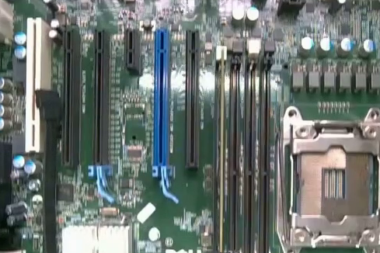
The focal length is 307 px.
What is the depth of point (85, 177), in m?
0.209
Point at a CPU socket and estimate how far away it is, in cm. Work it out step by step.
Pixel: (335, 181)
Endpoints: (333, 121), (333, 247)
Span in pixels = 247 - 121 = 126 px
True span ≈ 8.4 cm
Distance from the camera = focal length · true span / span in pixels = 307 · 8.4 / 126 = 20.5 cm
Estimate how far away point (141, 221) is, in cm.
20.8
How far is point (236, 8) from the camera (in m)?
0.209
